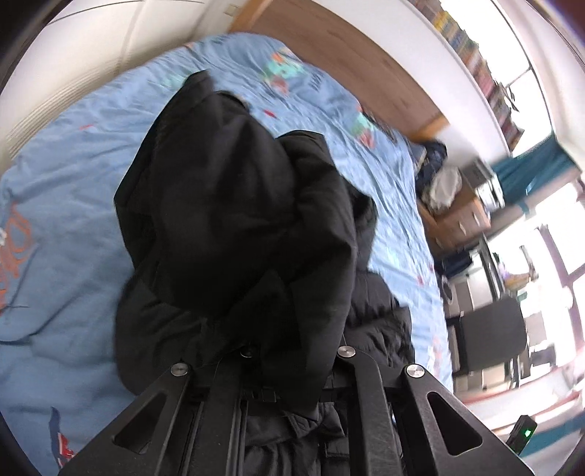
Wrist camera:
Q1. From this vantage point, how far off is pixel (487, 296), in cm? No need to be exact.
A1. 141cm

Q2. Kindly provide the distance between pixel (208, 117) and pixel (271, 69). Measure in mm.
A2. 1055mm

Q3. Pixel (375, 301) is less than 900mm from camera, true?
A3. Yes

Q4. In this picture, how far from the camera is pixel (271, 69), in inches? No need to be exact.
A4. 31in

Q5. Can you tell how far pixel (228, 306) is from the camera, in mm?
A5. 83mm

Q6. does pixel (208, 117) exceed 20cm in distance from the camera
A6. No

